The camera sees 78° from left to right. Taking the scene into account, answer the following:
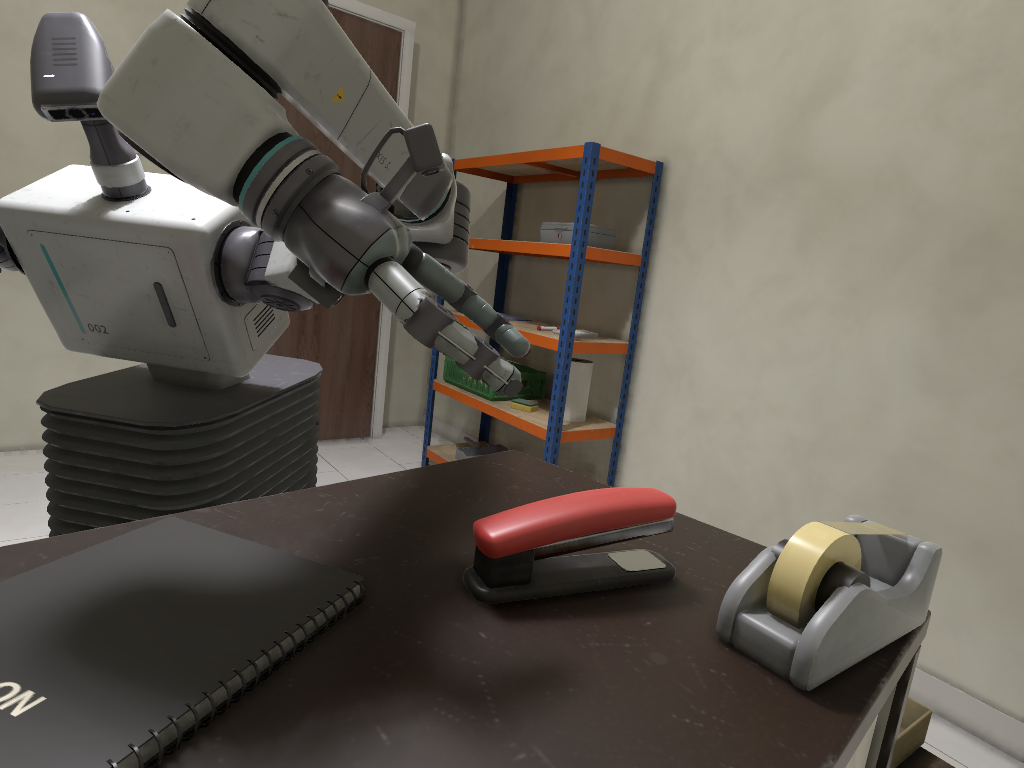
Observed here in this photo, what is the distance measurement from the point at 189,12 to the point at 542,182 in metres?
2.575

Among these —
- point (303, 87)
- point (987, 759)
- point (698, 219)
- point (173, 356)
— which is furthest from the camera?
point (698, 219)

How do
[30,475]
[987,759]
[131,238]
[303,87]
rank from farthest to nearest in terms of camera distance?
[30,475] > [987,759] > [131,238] > [303,87]

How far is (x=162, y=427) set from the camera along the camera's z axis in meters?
0.972

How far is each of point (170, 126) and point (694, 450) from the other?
2039 mm

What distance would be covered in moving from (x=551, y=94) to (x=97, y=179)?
219.6 centimetres

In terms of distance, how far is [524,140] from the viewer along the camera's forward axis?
2901mm

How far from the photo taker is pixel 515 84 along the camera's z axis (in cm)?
294.8

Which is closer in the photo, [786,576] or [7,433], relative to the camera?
[786,576]

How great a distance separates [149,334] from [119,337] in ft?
0.205

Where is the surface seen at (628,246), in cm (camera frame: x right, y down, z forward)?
(44.3, -52.3, 240.1)

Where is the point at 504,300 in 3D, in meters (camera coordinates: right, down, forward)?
(-0.036, -0.401, 3.029)

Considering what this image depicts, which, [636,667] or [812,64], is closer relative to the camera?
[636,667]

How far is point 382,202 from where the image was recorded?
1.216ft

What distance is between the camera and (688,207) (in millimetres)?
2177

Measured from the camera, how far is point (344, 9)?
2.793 m

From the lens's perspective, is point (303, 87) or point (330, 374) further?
point (330, 374)

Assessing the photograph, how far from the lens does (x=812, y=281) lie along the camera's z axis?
6.011ft

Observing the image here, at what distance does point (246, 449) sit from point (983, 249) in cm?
169.4

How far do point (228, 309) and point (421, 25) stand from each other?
9.172ft

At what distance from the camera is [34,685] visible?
251 millimetres

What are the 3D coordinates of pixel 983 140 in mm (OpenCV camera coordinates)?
(1118, -577, 1496)

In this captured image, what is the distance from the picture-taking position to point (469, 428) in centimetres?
331.3
